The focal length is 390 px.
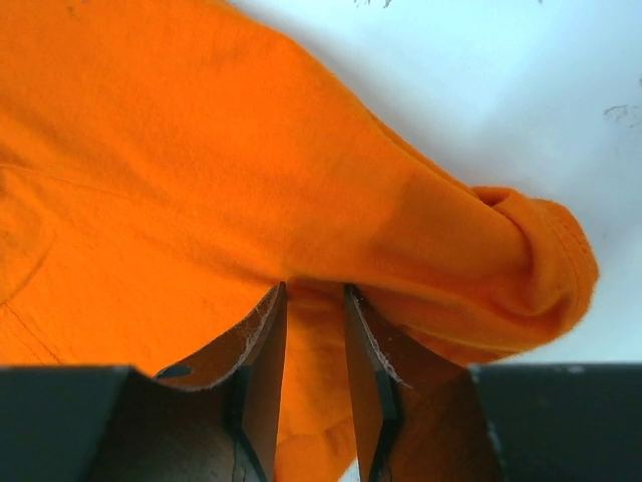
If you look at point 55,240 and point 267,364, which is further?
point 55,240

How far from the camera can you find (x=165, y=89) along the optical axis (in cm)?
14.2

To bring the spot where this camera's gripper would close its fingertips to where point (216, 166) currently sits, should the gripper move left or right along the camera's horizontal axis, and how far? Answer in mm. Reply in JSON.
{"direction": "left", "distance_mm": 36}

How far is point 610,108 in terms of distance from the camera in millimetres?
126

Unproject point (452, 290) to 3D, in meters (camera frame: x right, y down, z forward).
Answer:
(0.046, 0.017, 0.135)

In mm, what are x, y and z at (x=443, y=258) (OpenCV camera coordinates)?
(42, 6, 133)

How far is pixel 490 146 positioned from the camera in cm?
13.5

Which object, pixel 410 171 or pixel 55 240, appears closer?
pixel 410 171

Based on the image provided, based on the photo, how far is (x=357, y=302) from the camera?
124 mm

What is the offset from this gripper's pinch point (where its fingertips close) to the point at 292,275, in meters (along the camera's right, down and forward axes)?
(-0.008, -0.008, 0.002)

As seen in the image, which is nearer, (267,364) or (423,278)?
(267,364)

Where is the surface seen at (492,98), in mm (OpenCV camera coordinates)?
(58, -48, 131)

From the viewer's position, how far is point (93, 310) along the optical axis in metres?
0.180

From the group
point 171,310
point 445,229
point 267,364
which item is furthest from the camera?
point 171,310

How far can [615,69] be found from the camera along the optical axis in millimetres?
123

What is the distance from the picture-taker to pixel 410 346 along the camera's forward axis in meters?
0.089

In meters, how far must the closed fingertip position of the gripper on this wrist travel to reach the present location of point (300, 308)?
0.009

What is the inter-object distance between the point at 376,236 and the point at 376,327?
44 millimetres

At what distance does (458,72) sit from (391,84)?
0.022 meters

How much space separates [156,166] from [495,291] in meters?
0.131

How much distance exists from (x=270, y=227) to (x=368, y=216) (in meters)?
0.036

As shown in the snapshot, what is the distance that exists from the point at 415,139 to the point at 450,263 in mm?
45

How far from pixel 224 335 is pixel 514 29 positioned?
0.129 meters

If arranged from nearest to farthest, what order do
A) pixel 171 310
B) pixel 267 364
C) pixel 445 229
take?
pixel 267 364, pixel 445 229, pixel 171 310

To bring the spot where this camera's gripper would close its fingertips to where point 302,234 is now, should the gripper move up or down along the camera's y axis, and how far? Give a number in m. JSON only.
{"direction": "up", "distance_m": 0.023}

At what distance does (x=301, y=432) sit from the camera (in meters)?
0.161

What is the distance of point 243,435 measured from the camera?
0.064 metres
